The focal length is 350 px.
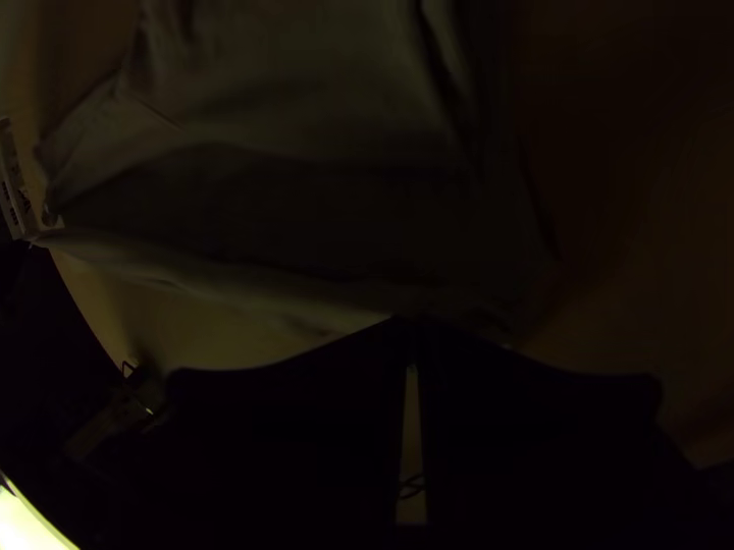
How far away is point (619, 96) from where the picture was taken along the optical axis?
10.3 cm

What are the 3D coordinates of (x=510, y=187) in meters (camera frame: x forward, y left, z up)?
(0.120, -0.053, 0.032)

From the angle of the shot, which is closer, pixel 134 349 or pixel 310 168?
pixel 310 168

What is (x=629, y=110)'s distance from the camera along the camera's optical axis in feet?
0.342

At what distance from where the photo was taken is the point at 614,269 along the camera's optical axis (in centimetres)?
14.8

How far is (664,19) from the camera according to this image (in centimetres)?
7.3

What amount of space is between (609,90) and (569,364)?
16.6 cm

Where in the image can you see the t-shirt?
(282, 203)

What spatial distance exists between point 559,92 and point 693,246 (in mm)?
111

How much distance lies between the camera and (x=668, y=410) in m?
0.190

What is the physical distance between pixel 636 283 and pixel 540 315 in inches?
2.27

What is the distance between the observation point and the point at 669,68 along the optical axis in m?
0.085

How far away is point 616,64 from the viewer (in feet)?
0.315

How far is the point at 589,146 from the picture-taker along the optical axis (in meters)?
0.121

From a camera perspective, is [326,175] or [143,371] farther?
[143,371]

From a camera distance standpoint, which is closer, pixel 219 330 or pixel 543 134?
pixel 543 134

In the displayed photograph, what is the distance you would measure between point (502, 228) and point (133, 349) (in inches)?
25.05

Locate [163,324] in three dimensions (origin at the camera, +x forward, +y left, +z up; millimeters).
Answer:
(376, 250, -67)
